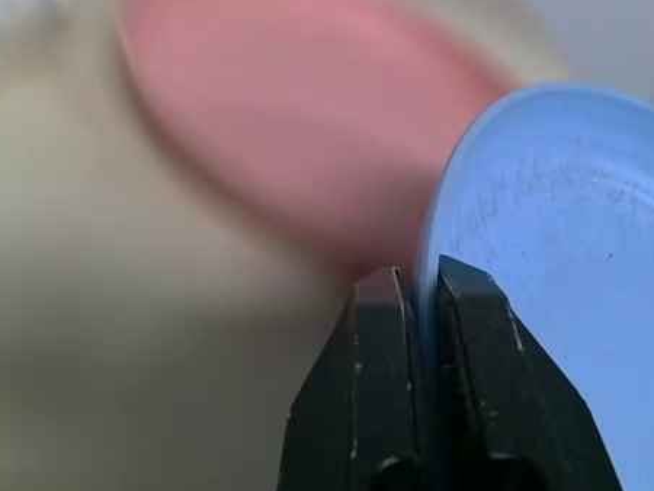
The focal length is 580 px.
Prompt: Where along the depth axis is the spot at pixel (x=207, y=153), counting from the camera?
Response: ~186 millimeters.

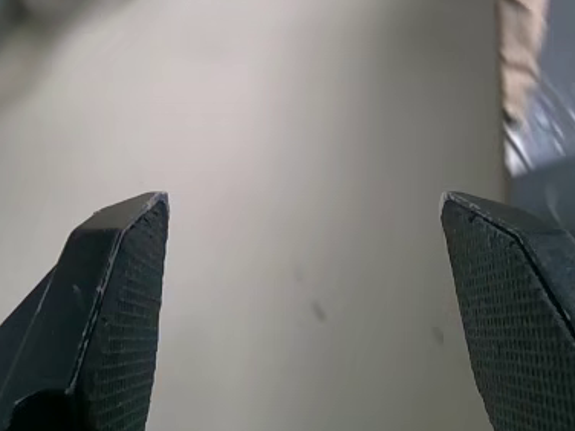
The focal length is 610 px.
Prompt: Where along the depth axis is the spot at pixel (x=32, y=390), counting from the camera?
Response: ~59 millimeters.

